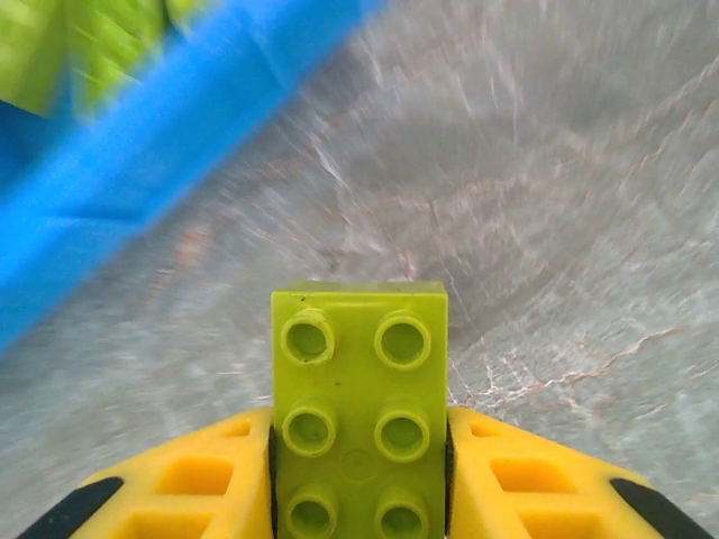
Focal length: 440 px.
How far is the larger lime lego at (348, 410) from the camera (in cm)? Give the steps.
Real size ≈ 3.1 cm
Opposite edges: (274, 410), (445, 410)
Apparent size = 445 - 274 = 171 px
Distance from the camera = focal length · real size / apparent size = 440 · 3.1 / 171 = 8.0 cm
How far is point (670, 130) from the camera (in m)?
0.143
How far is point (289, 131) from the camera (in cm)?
16.4
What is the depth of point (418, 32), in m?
0.158
